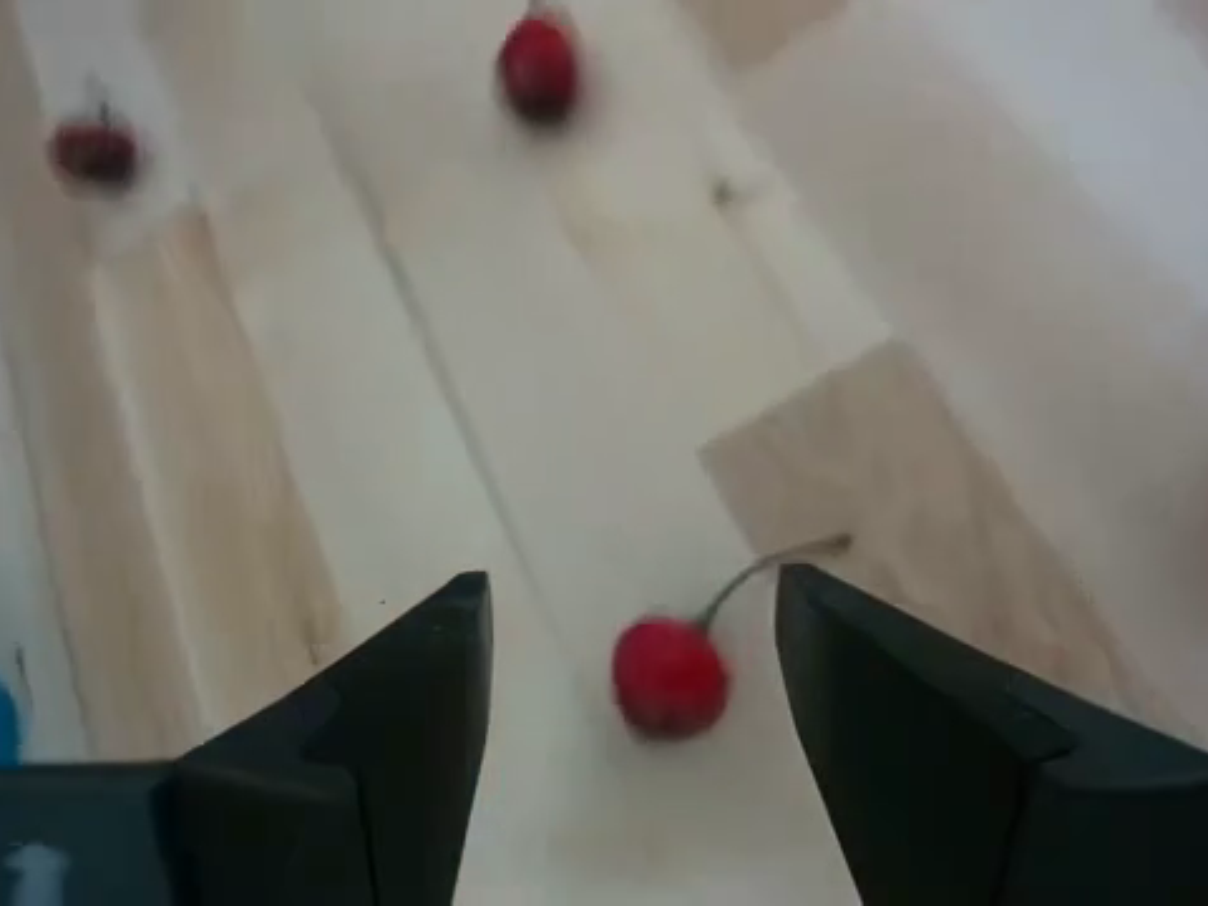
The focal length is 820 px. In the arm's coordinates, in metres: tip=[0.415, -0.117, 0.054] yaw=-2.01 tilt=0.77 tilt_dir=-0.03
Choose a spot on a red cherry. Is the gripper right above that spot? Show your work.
Red cherry: pixel (673, 678)
Spot straight below the gripper: (692, 639)
Offset right in the image ≈ -0.004 m
Offset up in the image ≈ -0.006 m
Image right, in the arm's axes = (cos(yaw), sin(yaw)) = (cos(-2.01), sin(-2.01)) = (-0.425, -0.905)
Image up, in the arm's axes = (-sin(yaw), cos(yaw)) = (0.905, -0.425)
Move = offset right * image right + offset up * image up = -0.004 * (-0.425, -0.905) + (-0.006) * (0.905, -0.425) = (-0.004, 0.006) m
New position = tip + move = (0.415, -0.117) + (-0.004, 0.006) = (0.411, -0.111) m
Distance to move = sqrt((-0.004)^2 + 0.006^2) = 0.007 m
Lined up (within 0.02 m)? 0.007 < 0.02, so yes
